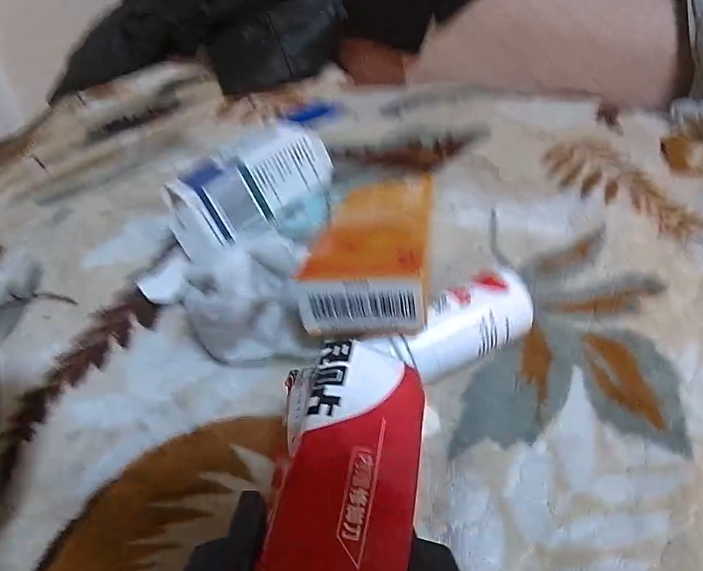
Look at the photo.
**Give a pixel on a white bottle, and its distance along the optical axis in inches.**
(474,323), 6.7 inches

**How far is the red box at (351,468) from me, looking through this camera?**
about 3.4 inches

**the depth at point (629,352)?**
about 7.0 inches

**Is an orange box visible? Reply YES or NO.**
YES

